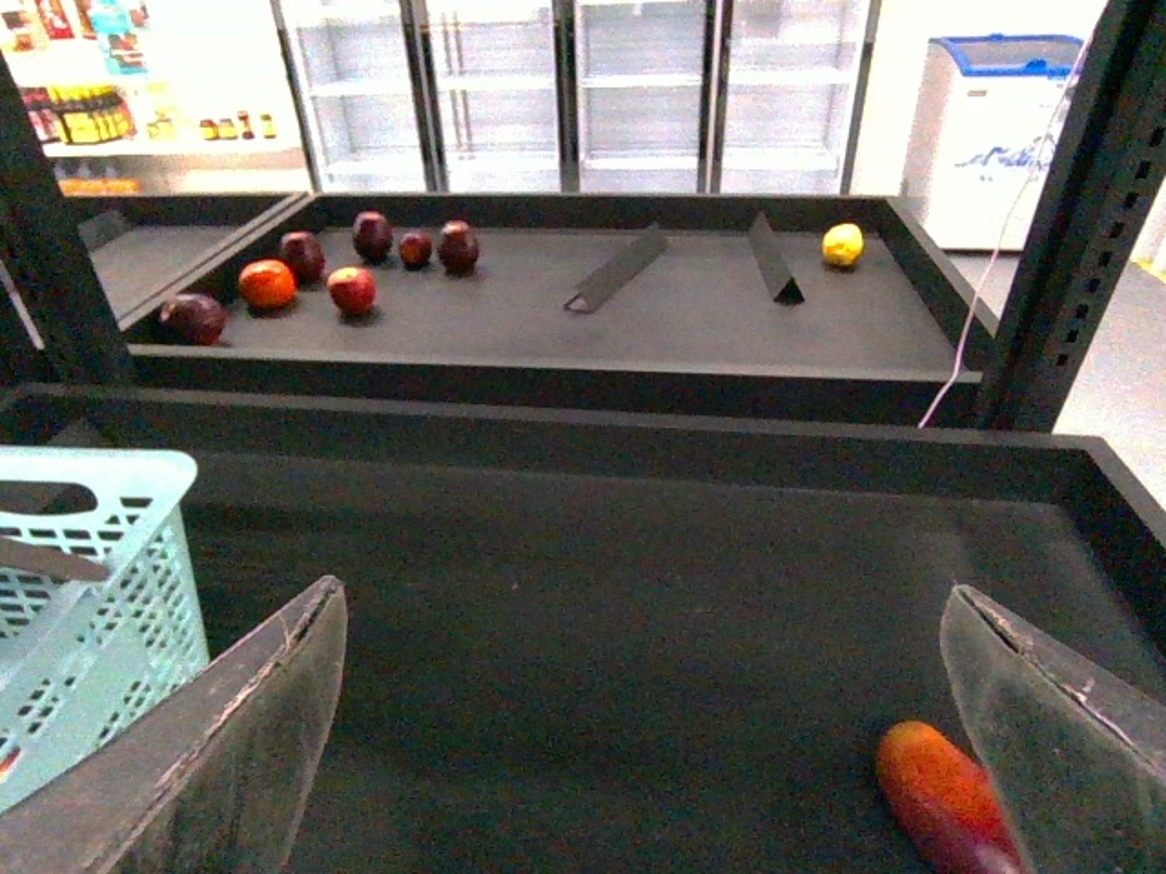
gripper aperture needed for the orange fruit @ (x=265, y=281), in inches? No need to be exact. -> 3
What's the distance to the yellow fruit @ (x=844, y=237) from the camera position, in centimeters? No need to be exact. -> 120
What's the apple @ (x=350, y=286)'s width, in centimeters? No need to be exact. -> 7
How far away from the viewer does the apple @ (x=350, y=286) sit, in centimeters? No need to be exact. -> 108
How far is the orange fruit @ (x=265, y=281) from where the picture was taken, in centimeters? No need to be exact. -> 111
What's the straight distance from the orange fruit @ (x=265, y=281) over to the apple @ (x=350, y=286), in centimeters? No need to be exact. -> 14
